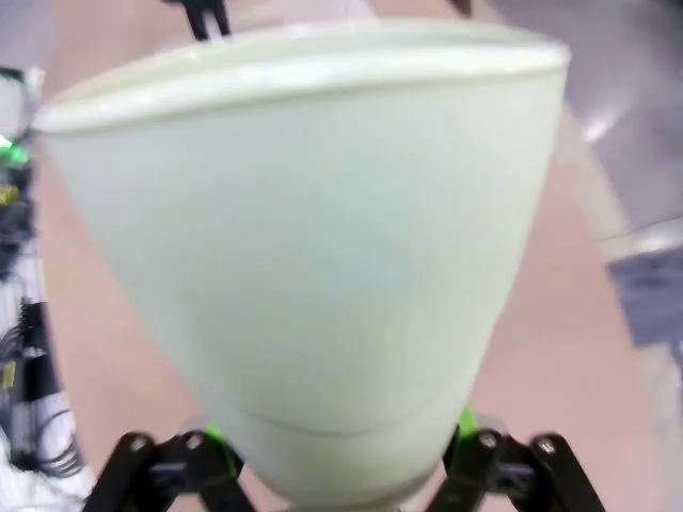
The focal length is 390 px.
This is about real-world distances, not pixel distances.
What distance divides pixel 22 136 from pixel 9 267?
0.240 metres

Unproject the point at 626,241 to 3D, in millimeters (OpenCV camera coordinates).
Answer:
(1134, -117, 1251)

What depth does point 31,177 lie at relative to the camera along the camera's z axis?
48.5 cm

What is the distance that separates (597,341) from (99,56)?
71.3 cm

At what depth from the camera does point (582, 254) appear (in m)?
0.365

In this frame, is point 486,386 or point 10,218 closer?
point 486,386

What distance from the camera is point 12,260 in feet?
1.521

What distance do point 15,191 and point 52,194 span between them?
25.5cm

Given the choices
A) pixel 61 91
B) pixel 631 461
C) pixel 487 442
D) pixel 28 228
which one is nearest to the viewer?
pixel 487 442

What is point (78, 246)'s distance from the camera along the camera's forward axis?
1.119 feet

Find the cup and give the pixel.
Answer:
[310, 236]

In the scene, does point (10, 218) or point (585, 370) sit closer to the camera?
point (585, 370)

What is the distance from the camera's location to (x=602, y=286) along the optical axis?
35.9cm

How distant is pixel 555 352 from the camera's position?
343mm

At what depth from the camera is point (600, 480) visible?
0.317 m

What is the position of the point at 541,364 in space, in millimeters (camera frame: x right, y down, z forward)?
(196, 92, 340)

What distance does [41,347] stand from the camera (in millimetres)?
433

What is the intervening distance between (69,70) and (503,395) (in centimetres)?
66.9
